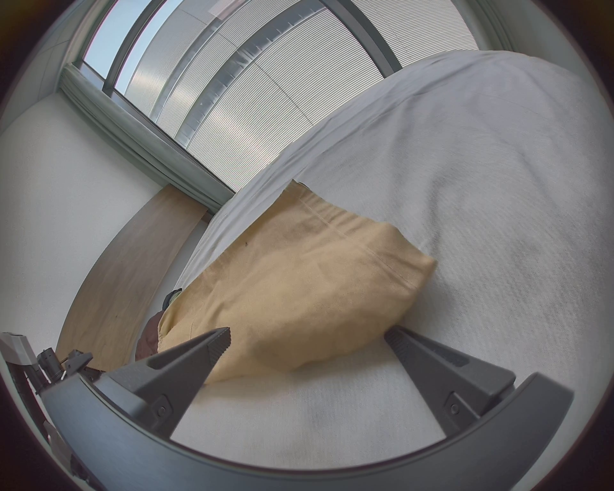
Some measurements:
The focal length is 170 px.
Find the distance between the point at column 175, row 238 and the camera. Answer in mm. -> approx. 924 mm
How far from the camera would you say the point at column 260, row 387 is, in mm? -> approx. 112 mm
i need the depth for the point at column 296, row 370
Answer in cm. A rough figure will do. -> approx. 10 cm
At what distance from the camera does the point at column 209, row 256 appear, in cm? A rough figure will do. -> approx. 51 cm
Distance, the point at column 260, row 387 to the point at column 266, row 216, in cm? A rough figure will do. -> approx. 23 cm
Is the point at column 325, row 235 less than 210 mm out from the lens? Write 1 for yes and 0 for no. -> 1
